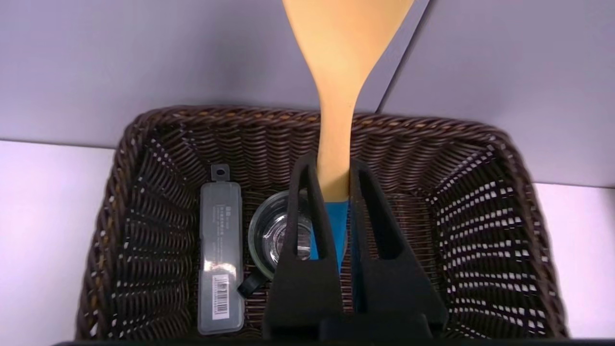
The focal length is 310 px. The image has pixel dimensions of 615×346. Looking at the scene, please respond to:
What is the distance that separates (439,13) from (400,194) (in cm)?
19.0

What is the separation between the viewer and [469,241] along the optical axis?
265 mm

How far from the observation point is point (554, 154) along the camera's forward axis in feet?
0.938

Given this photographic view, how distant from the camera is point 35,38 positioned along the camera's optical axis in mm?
194

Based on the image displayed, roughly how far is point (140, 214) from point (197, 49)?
4.75 inches

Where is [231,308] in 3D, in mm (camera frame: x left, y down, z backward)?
(62, 109, -253)

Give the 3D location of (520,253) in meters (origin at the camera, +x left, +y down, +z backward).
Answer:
(-0.153, 0.056, -0.220)

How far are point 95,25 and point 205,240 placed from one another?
17.3cm

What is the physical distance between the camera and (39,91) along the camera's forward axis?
24.4cm

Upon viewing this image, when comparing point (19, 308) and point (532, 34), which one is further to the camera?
point (19, 308)

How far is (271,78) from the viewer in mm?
214

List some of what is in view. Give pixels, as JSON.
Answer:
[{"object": "smooth spatula", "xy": [337, 96]}]

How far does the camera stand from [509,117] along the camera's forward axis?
0.790 feet

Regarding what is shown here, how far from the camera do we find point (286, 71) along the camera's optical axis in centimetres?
20.8

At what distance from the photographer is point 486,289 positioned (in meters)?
0.242

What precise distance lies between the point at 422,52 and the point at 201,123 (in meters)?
0.160

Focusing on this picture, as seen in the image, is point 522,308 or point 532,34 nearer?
point 532,34

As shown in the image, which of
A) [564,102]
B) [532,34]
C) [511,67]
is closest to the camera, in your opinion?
[532,34]
